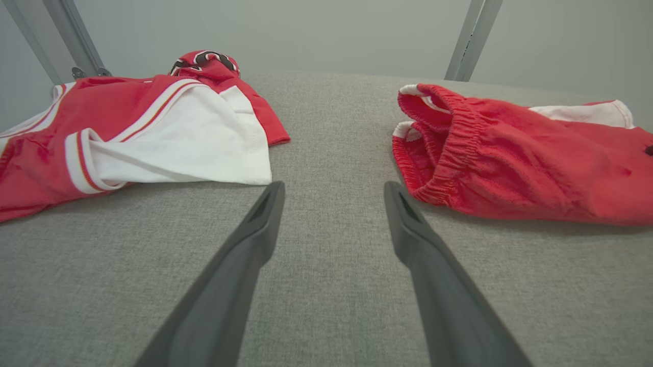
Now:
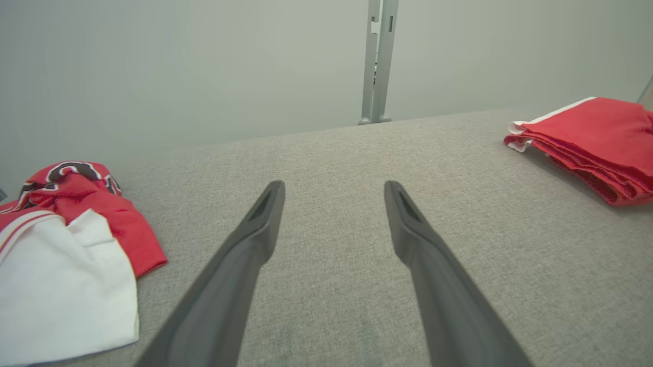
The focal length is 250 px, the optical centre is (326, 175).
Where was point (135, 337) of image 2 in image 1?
[270, 182]
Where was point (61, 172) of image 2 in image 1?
[207, 57]
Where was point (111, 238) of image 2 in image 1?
[251, 111]
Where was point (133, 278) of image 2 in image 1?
[266, 144]
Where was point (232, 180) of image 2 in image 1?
[336, 97]
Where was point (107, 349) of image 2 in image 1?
[249, 185]
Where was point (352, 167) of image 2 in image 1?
hidden
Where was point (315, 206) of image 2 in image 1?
hidden
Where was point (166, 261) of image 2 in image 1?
[289, 139]
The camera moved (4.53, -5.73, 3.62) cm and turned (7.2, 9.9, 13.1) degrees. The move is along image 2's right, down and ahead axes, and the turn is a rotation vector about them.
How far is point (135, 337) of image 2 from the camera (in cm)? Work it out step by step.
In image 1: (270, 182)
Lens distortion: too large to triangulate
Estimated depth ≈ 14.5 cm
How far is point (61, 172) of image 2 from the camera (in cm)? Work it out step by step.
In image 1: (207, 57)
Lens distortion: too large to triangulate
Estimated depth ≈ 22.0 cm
